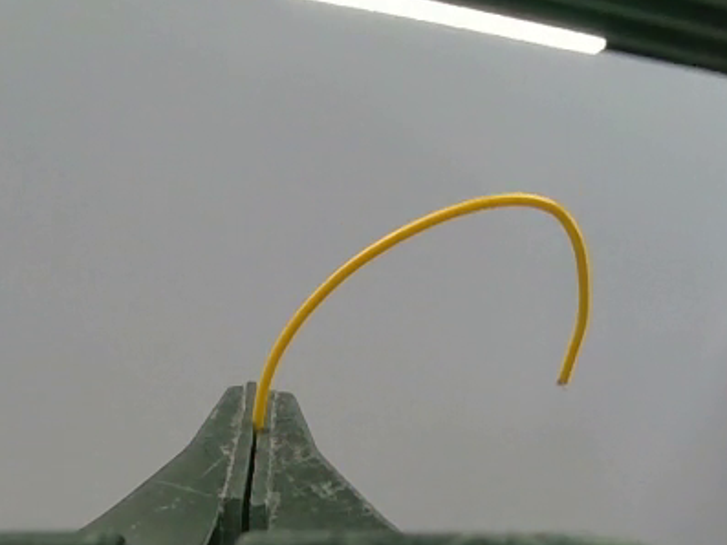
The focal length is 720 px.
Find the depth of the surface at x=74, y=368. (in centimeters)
About 63.0 cm from the camera.
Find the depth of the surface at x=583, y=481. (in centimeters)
About 81.3 cm from the camera.
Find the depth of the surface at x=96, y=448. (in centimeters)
About 62.6 cm from the camera.
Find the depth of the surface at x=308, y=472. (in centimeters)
About 9.4 cm from the camera.
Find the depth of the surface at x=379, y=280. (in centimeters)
About 76.0 cm from the camera.
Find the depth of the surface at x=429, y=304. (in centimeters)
About 77.6 cm from the camera.
